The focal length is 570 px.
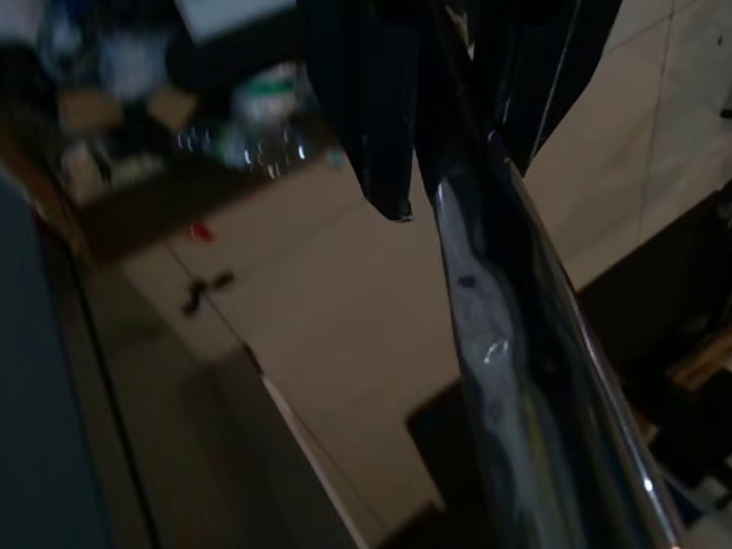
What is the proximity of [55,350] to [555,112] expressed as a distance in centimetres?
38.2

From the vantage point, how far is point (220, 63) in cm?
52.0

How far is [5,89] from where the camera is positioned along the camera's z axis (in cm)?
47.8

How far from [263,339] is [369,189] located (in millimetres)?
897

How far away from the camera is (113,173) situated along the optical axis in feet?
2.01

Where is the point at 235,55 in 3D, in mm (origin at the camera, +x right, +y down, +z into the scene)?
(-120, -200, 520)

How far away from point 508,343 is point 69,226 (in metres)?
0.55

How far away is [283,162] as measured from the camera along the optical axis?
585 millimetres

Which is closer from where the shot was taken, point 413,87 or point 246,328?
point 413,87

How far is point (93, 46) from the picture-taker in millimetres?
506

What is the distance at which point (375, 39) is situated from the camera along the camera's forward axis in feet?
0.21

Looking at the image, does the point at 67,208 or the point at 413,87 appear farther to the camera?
the point at 67,208

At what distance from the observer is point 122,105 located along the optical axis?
0.54m

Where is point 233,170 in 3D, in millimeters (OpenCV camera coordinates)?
(-141, -111, 611)

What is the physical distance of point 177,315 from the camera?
2.755 ft

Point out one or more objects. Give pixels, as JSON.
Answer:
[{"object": "shiny handle", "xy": [528, 395]}]

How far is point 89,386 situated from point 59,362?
24mm

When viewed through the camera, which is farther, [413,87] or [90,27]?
[90,27]
